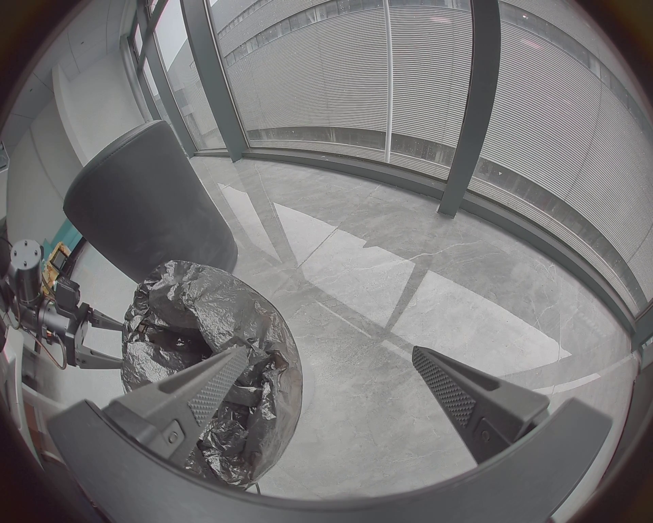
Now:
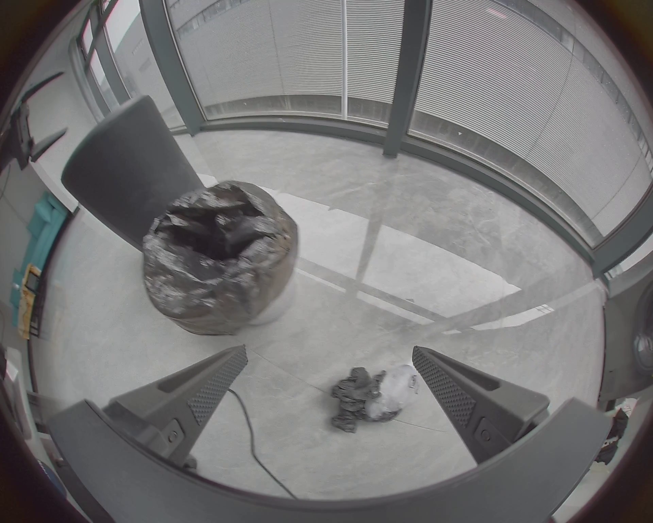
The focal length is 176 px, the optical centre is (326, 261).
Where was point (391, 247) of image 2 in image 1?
[442, 349]
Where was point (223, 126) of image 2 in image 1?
[265, 156]
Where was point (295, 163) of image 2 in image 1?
[336, 214]
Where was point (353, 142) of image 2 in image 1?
[404, 193]
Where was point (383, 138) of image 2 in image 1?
[438, 191]
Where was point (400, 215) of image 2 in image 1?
[457, 302]
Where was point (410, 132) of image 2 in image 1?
[469, 186]
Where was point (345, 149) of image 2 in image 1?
[395, 202]
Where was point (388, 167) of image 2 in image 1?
[445, 231]
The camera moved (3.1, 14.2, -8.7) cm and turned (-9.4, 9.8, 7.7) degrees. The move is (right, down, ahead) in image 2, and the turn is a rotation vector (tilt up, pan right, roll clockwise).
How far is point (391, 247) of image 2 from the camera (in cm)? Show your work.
Same point in image 1: (442, 349)
Lens distortion: too large to triangulate
Depth ≈ 46.6 cm
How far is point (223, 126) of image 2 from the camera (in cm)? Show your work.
Same point in image 1: (265, 156)
Lens distortion: too large to triangulate
Depth ≈ 93.0 cm
